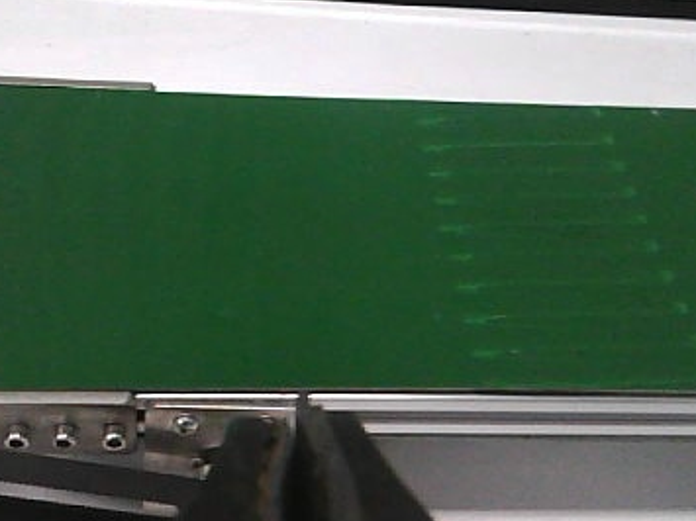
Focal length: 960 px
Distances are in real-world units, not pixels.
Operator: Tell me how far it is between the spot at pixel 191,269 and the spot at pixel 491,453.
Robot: about 13.7 centimeters
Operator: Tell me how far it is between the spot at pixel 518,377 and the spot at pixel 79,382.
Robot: about 13.7 centimeters
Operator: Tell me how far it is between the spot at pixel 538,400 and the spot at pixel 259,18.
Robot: about 32.5 centimeters
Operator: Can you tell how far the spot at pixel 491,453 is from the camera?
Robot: about 37.2 centimeters
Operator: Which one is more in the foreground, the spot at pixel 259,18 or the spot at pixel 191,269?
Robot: the spot at pixel 191,269
